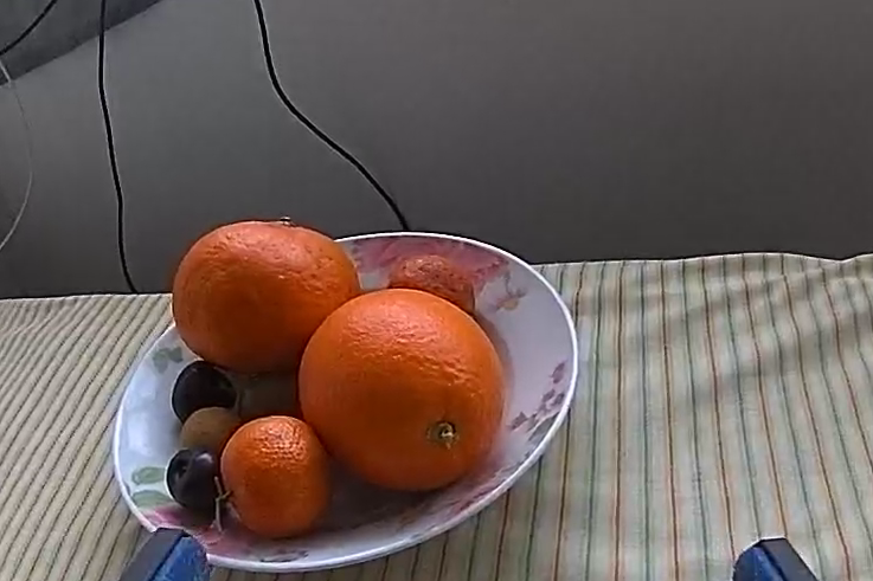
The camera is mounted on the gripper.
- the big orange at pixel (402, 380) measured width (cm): 6
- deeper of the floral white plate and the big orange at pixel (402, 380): floral white plate
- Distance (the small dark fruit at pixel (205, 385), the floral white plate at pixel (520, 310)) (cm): 12
